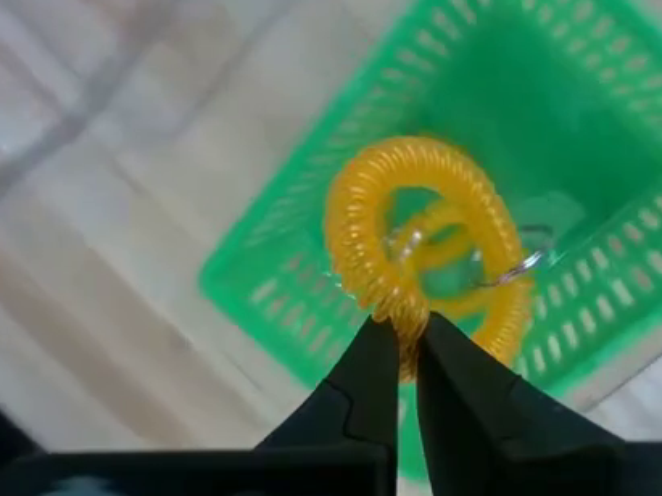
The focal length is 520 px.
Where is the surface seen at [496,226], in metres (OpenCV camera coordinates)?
(0.038, -0.005, 0.119)

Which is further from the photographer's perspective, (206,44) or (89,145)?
(89,145)

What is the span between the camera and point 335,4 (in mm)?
202

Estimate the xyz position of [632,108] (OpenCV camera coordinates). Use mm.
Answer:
(105, -49, 176)

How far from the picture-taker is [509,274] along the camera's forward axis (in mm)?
120

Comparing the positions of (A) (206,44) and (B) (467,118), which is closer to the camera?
(B) (467,118)

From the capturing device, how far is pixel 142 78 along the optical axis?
23.6cm

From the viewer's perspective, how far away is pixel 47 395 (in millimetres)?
316

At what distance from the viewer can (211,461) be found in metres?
0.036

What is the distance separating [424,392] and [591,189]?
5.49 inches

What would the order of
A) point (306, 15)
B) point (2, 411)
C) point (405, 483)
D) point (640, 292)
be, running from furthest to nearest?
point (2, 411), point (405, 483), point (306, 15), point (640, 292)

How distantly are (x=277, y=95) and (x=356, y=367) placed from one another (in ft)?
0.538

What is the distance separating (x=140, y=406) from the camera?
297 mm

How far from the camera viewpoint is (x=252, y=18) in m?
0.213

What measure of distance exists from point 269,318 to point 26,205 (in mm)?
164

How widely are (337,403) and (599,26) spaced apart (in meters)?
0.138

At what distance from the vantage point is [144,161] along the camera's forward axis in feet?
0.815

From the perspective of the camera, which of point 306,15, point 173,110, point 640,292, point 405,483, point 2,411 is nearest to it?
point 640,292

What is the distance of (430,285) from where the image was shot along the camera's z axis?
0.216m

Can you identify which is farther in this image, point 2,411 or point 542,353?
point 2,411

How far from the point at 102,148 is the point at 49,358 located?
0.433 ft

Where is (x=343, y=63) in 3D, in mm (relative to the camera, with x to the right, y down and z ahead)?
(5, -72, 207)

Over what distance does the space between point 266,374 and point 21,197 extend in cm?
15.4
